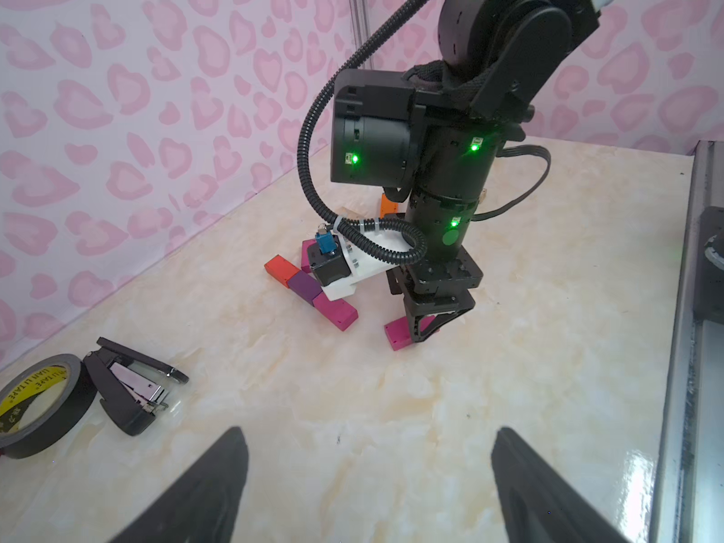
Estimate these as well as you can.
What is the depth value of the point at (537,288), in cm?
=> The camera is 38.2 centimetres from the point at (537,288).
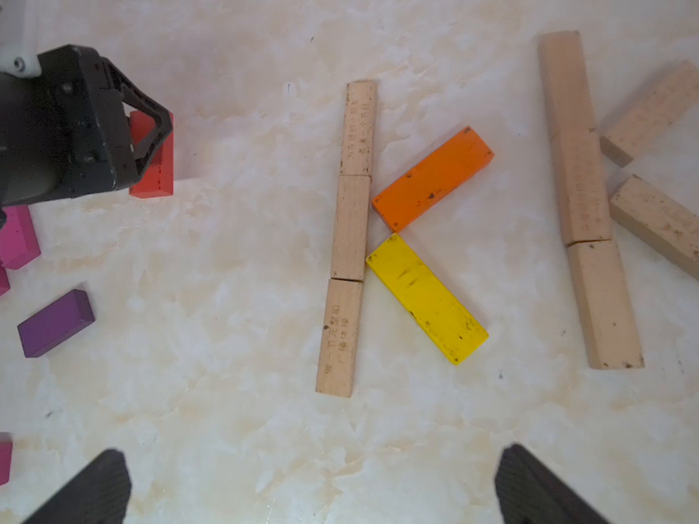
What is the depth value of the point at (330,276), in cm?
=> The camera is 28.5 centimetres from the point at (330,276).
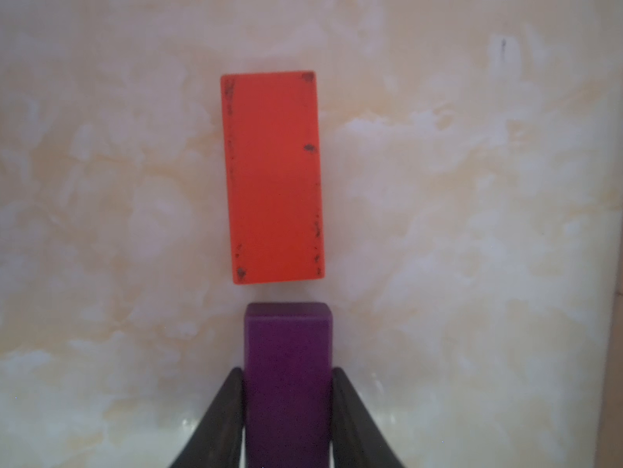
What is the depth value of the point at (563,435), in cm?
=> The camera is 11.7 centimetres from the point at (563,435).
